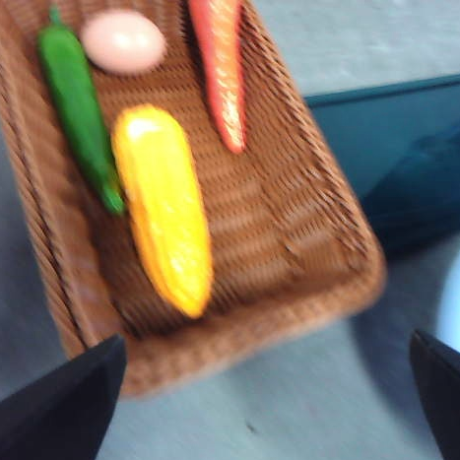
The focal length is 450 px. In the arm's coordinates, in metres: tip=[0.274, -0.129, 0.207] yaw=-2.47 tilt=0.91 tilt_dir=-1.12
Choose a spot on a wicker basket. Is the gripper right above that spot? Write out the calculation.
Wicker basket: pixel (336, 247)
Where the gripper would land: (190, 428)
Error right in the image ~ 0.084 m
Error up in the image ~ 0.112 m
Image right, in the arm's axes = (cos(yaw), sin(yaw)) = (cos(-2.47), sin(-2.47)) = (-0.783, -0.622)
Image up, in the arm's axes = (-sin(yaw), cos(yaw)) = (0.622, -0.783)
Move = error right * image right + error up * image up = 0.084 * (-0.783, -0.622) + 0.112 * (0.622, -0.783) = (0.004, -0.140) m
Target = tip + move = (0.274, -0.129) + (0.004, -0.140) = (0.278, -0.269) m
Distance to move = sqrt(0.004**2 + (-0.140)**2) = 0.140 m
Lined up (within 0.02 m)? 0.140 >= 0.02, so no
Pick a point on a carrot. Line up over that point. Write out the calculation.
Carrot: pixel (224, 69)
Where the gripper would land: (190, 428)
Error right in the image ~ -0.004 m
Error up in the image ~ 0.249 m
Image right, in the arm's axes = (cos(yaw), sin(yaw)) = (cos(-2.47), sin(-2.47)) = (-0.783, -0.622)
Image up, in the arm's axes = (-sin(yaw), cos(yaw)) = (0.622, -0.783)
Move = error right * image right + error up * image up = -0.004 * (-0.783, -0.622) + 0.249 * (0.622, -0.783) = (0.158, -0.192) m
Target = tip + move = (0.274, -0.129) + (0.158, -0.192) = (0.432, -0.321) m
Distance to move = sqrt(0.158**2 + (-0.192)**2) = 0.249 m
Lined up before the move (within 0.02 m)? 0.249 >= 0.02, so no
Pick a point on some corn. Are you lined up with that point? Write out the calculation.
Corn: pixel (164, 207)
Where the gripper would land: (190, 428)
Error right in the image ~ -0.034 m
Error up in the image ~ 0.118 m
Image right, in the arm's axes = (cos(yaw), sin(yaw)) = (cos(-2.47), sin(-2.47)) = (-0.783, -0.622)
Image up, in the arm's axes = (-sin(yaw), cos(yaw)) = (0.622, -0.783)
Move = error right * image right + error up * image up = -0.034 * (-0.783, -0.622) + 0.118 * (0.622, -0.783) = (0.100, -0.071) m
Target = tip + move = (0.274, -0.129) + (0.100, -0.071) = (0.374, -0.200) m
Distance to move = sqrt(0.100**2 + (-0.071)**2) = 0.123 m
Lined up (within 0.02 m)? 0.123 >= 0.02, so no
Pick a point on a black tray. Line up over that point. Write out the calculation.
Black tray: pixel (439, 148)
Where the gripper would land: (190, 428)
Error right in the image ~ 0.222 m
Error up in the image ~ 0.264 m
Image right, in the arm's axes = (cos(yaw), sin(yaw)) = (cos(-2.47), sin(-2.47)) = (-0.783, -0.622)
Image up, in the arm's axes = (-sin(yaw), cos(yaw)) = (0.622, -0.783)
Move = error right * image right + error up * image up = 0.222 * (-0.783, -0.622) + 0.264 * (0.622, -0.783) = (-0.010, -0.345) m
Target = tip + move = (0.274, -0.129) + (-0.010, -0.345) = (0.264, -0.474) m
Distance to move = sqrt((-0.010)**2 + (-0.345)**2) = 0.345 m
Lined up before the move (within 0.02 m)? 0.345 >= 0.02, so no
